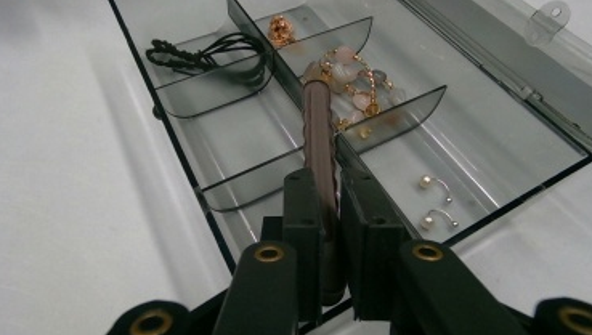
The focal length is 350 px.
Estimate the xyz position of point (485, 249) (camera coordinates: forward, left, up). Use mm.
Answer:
(144, -79, -34)

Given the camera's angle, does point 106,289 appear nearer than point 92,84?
Yes

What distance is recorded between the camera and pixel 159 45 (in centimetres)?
19.6

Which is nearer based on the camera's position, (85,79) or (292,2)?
(85,79)

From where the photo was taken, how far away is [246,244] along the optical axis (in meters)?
0.141

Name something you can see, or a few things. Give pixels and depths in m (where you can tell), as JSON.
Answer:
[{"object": "box", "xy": [488, 141], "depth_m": 0.171}, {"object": "black cord", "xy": [206, 56]}, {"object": "gold bead", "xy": [279, 31], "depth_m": 0.210}, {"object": "beaded bracelet", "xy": [352, 80]}, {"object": "brown strap", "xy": [316, 132]}]

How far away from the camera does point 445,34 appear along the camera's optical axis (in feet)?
0.495

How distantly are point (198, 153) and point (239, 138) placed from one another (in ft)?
0.069

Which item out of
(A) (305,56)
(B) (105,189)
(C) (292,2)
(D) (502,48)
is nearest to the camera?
(B) (105,189)

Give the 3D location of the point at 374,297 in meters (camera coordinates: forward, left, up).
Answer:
(0.072, -0.016, -0.027)

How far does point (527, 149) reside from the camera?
6.69 inches

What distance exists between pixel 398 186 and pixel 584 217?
0.084 metres

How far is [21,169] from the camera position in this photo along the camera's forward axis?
161 mm

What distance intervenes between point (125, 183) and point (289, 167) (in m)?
0.076

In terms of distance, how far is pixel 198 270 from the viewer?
0.137 meters

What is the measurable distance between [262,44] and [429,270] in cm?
14.9

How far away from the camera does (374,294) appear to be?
2.82 inches

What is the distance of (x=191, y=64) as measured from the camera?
0.191 m
